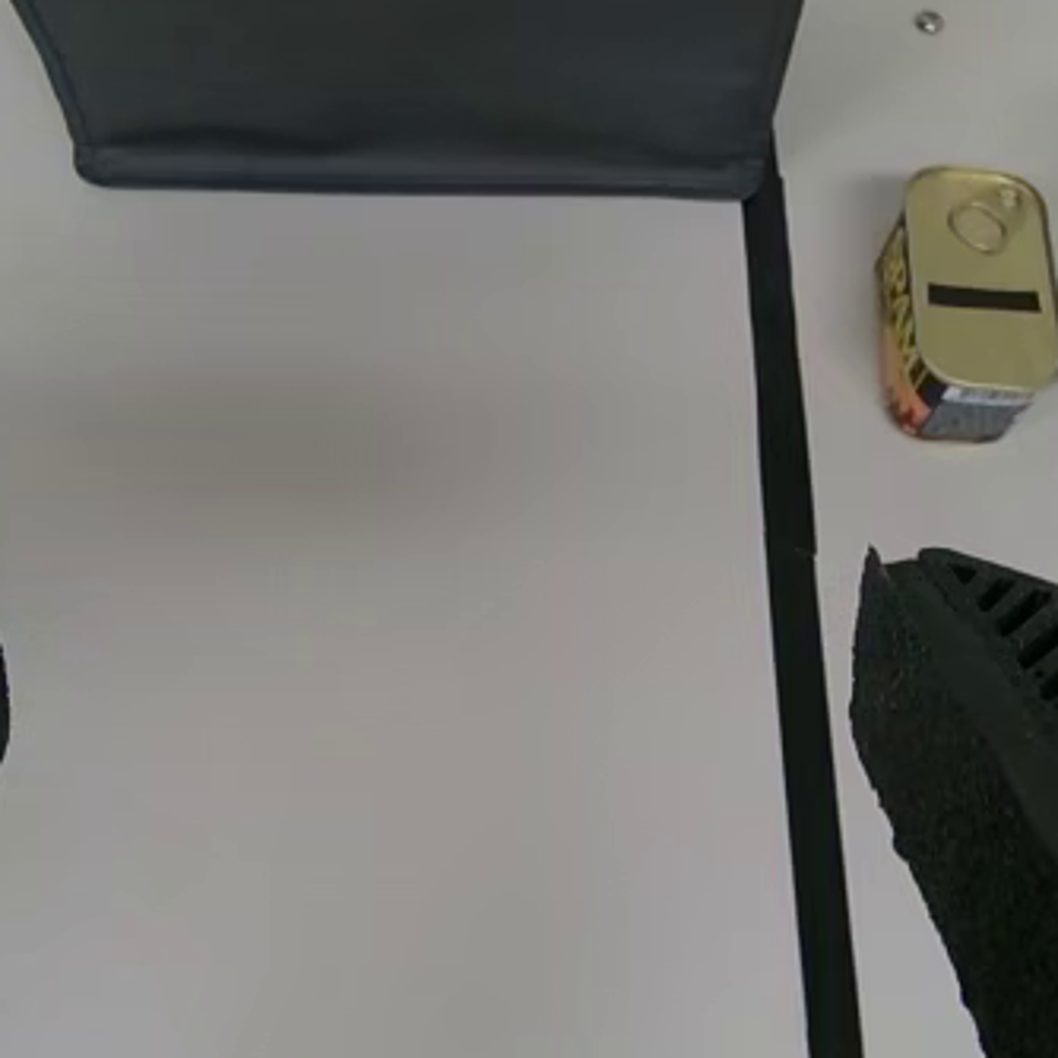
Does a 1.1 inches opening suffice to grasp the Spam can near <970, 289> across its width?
nope
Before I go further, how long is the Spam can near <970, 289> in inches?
4.3 inches.
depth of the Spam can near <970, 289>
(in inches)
The Spam can near <970, 289> sits about 18.5 inches away.
